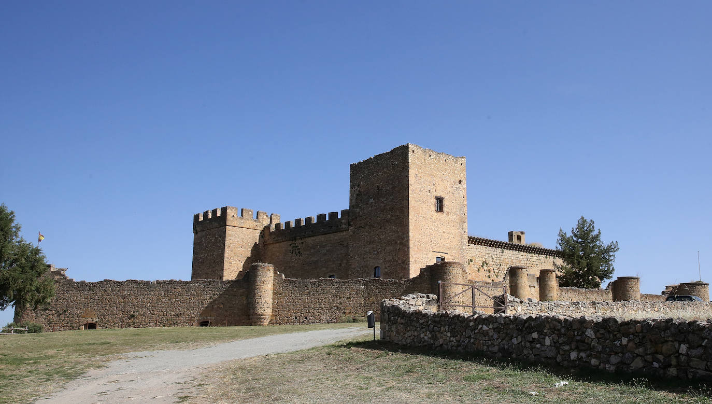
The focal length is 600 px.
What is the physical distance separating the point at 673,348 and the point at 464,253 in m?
23.7

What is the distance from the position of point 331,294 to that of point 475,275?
9.08 meters

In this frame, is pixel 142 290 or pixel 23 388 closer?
pixel 23 388

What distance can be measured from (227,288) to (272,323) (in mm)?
2961

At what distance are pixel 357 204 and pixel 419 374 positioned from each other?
22607 mm

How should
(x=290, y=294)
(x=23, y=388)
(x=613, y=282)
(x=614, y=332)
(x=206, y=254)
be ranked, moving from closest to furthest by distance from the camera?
1. (x=614, y=332)
2. (x=23, y=388)
3. (x=290, y=294)
4. (x=613, y=282)
5. (x=206, y=254)

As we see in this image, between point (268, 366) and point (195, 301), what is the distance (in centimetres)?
1738

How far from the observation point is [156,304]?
29969mm

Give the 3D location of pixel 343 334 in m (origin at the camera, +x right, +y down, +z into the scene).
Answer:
(-0.41, 4.33, 19.61)

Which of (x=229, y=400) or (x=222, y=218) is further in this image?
(x=222, y=218)

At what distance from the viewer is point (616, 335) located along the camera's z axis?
947cm

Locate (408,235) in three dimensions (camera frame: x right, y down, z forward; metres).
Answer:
(2.64, 1.66, 30.09)

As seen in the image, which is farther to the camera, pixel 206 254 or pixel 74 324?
pixel 206 254

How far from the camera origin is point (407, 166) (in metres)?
30.9

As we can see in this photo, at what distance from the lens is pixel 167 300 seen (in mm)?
29938

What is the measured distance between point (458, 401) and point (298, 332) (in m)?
13.7

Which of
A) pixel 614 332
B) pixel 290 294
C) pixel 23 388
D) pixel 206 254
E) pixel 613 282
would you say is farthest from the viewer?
pixel 206 254

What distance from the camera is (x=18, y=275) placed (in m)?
27.4

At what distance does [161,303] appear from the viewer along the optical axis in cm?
2994

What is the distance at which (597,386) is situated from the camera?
29.2ft

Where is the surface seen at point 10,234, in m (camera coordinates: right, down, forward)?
(-15.82, 1.49, 27.45)

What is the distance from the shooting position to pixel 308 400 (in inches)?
386

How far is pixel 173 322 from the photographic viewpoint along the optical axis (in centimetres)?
2961
